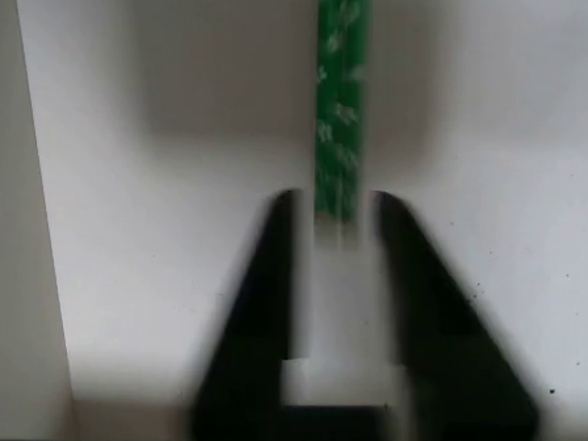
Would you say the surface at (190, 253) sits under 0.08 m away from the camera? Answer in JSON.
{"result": false}
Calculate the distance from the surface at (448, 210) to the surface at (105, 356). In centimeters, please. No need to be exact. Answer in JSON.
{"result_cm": 16}
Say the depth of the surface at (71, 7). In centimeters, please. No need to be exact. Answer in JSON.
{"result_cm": 14}
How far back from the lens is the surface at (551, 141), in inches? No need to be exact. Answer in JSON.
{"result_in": 6}
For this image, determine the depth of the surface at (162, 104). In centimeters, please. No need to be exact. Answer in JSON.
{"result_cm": 15}
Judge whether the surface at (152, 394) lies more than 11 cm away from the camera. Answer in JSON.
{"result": true}
